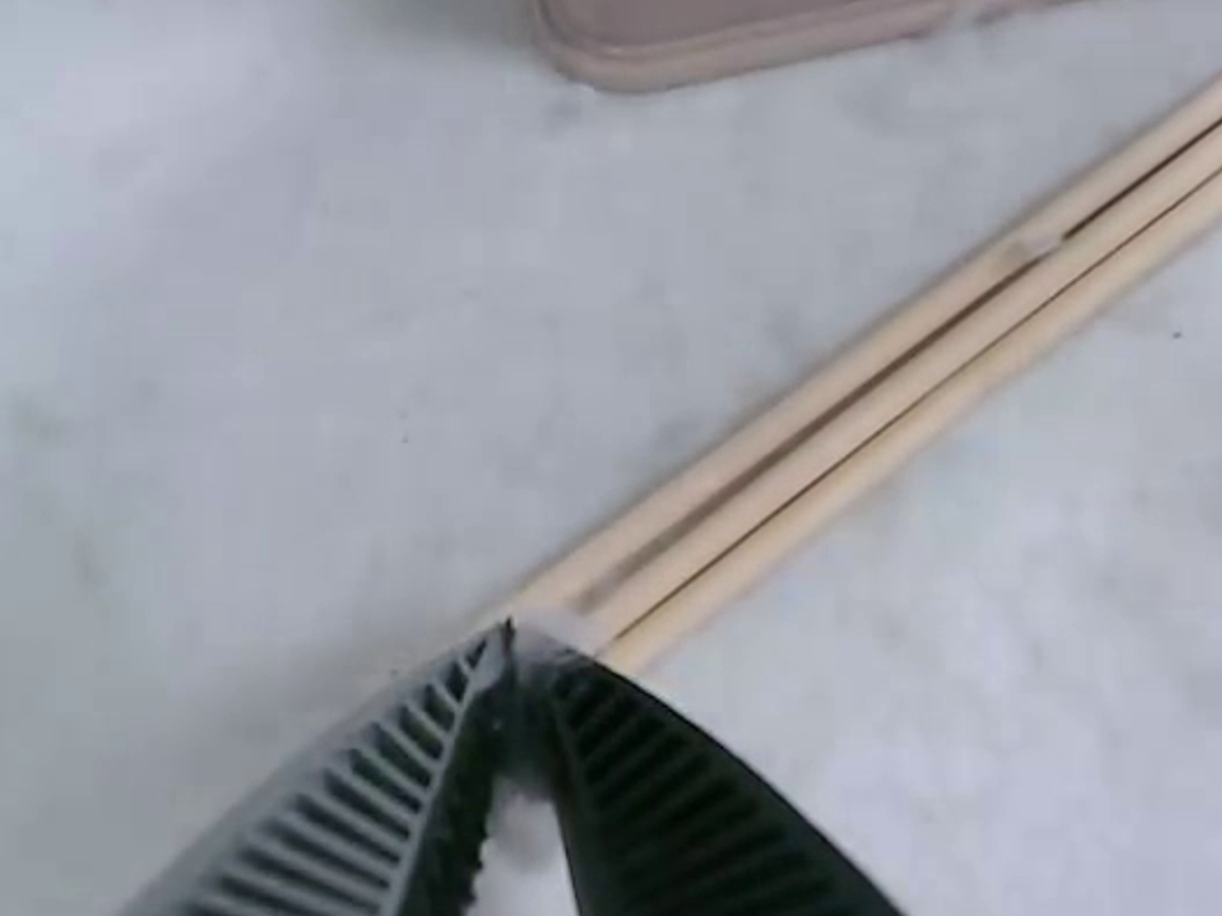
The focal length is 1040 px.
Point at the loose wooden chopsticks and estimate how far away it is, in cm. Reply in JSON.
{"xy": [924, 360], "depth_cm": 15.1}
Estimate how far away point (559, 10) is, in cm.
17.2
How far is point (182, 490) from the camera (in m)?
0.16
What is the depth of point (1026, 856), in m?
0.13
